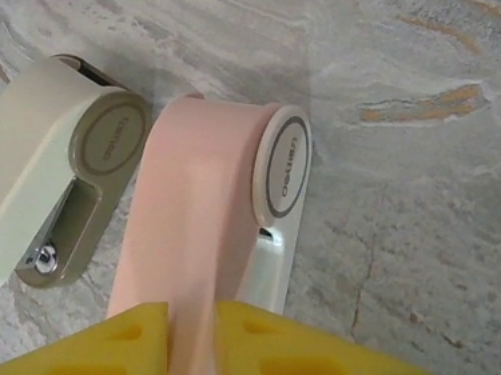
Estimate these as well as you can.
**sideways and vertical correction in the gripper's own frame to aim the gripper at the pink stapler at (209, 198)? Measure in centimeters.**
0.2 cm right, 2.1 cm up.

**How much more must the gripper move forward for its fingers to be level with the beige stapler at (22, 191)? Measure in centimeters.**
3.3 cm.

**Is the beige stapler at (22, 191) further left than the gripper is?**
Yes.

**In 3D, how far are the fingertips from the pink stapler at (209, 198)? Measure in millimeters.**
24 mm.

